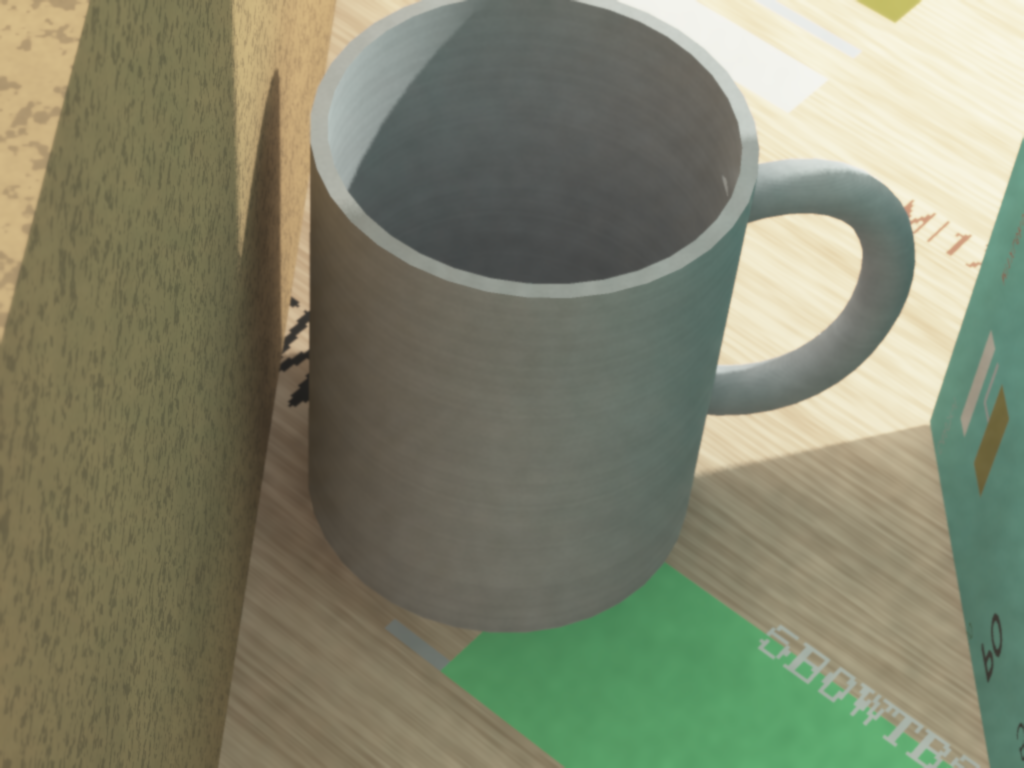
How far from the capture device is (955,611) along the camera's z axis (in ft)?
1.482

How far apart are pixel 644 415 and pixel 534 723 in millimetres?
66

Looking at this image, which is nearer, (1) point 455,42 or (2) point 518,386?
(2) point 518,386

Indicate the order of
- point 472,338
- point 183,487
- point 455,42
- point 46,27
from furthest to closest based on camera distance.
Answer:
point 455,42 → point 472,338 → point 183,487 → point 46,27

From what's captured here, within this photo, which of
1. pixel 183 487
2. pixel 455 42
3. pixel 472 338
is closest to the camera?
pixel 183 487

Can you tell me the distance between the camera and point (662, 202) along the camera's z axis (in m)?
0.438

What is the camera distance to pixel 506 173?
17.72 inches

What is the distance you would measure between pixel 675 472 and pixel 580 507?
2.4cm

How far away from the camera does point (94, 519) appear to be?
249mm

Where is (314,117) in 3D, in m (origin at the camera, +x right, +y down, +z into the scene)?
(-0.033, -0.045, 0.392)

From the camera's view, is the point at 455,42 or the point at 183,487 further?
the point at 455,42

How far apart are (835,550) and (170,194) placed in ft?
0.688

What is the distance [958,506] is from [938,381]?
4.2cm

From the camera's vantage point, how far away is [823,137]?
0.536 m

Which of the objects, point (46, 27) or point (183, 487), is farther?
point (183, 487)

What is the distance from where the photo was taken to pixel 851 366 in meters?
0.446

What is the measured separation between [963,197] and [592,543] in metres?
0.153

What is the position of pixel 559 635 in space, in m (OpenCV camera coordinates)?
(0.009, 0.048, 0.441)

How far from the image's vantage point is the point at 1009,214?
427 mm

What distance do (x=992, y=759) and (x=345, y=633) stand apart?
0.402 feet

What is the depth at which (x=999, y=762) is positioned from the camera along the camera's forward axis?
0.422 meters

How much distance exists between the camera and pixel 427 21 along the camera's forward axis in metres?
0.414

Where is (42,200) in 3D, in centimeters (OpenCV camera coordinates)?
(-4.1, -1.6, 20.4)
